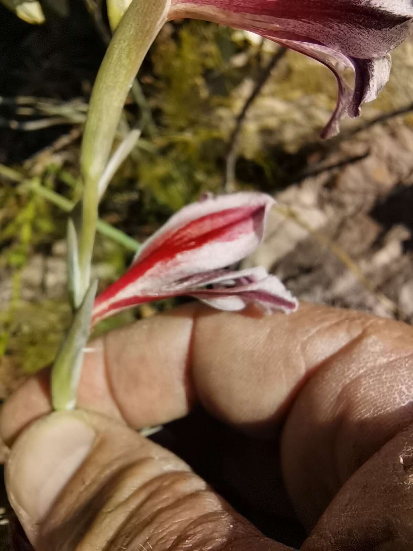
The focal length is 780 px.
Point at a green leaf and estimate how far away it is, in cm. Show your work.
Position in the image: (72, 355)
Endpoints: (57, 408), (95, 279)
Size in the image = √((95 - 57)² + (408 - 279)²) = 134 px
True size ≈ 2.0 cm
Depth = focal length · true size / size in the image = 780 · 2.0 / 134 = 11.6 cm
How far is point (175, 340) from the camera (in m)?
0.142
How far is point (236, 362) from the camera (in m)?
0.135
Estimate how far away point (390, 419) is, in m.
0.108
